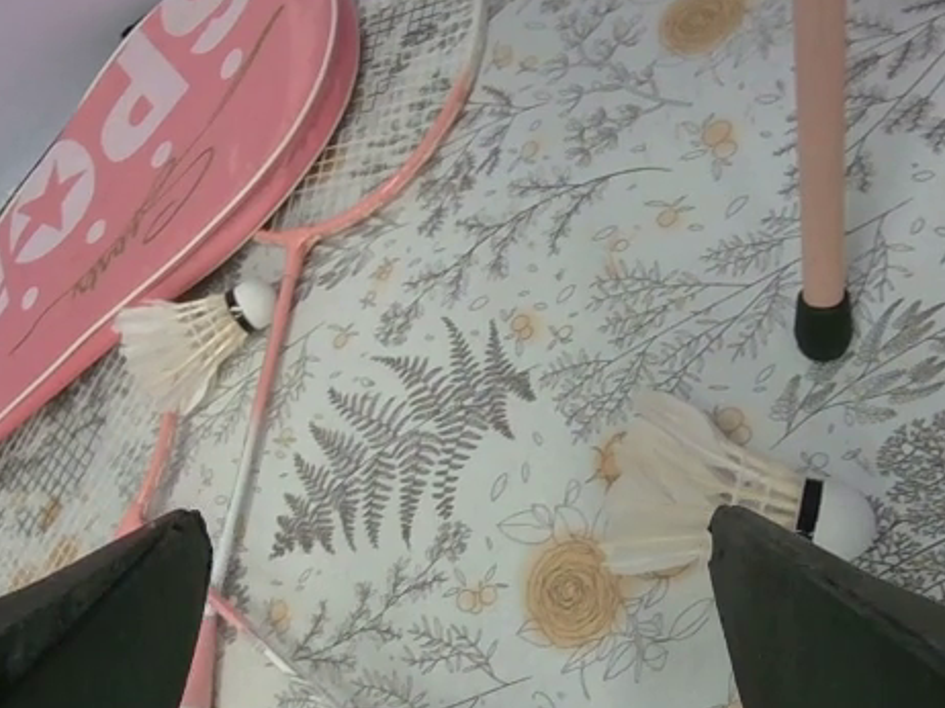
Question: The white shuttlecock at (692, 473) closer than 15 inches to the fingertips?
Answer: yes

